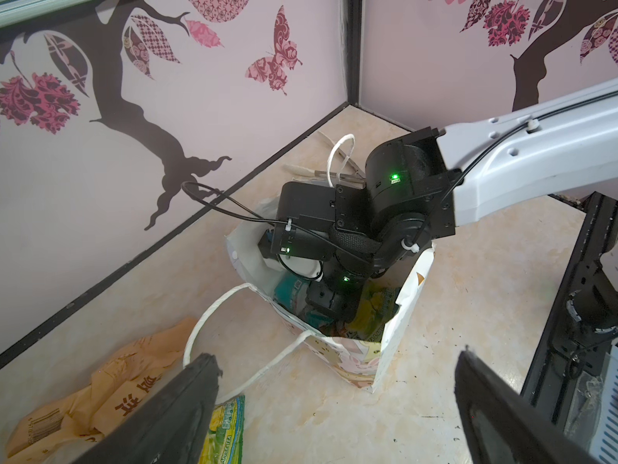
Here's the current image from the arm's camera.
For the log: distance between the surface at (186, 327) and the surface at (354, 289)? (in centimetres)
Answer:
34.6 centimetres.
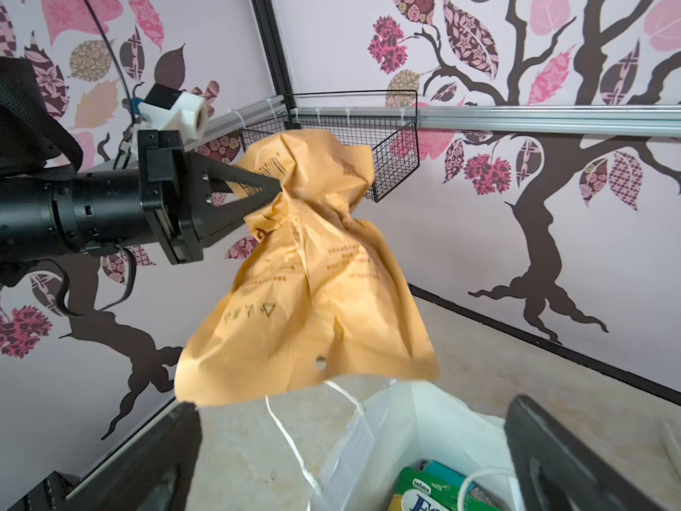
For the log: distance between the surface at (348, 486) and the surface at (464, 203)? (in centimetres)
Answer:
50.4 centimetres.
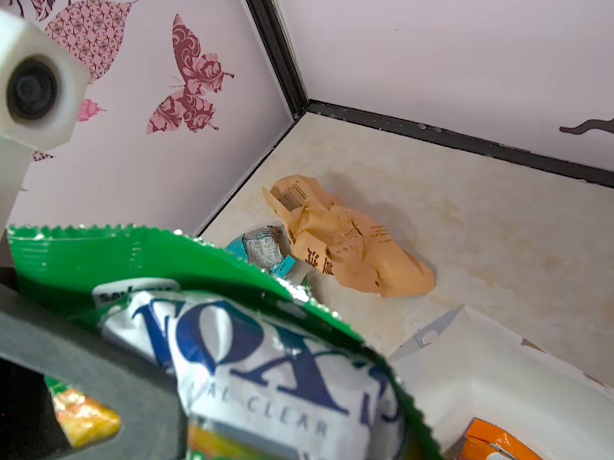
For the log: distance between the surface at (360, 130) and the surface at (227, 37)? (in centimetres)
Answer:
27.5 centimetres.
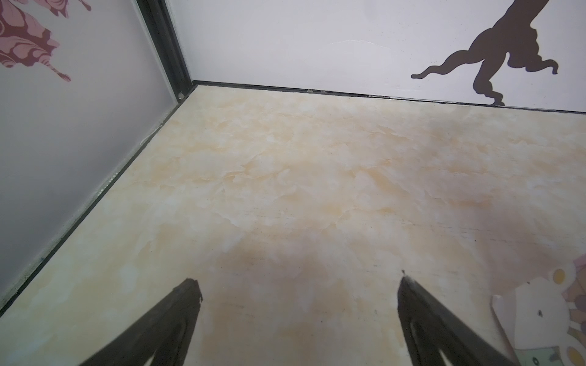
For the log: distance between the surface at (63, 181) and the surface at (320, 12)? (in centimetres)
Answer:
42.4 centimetres.
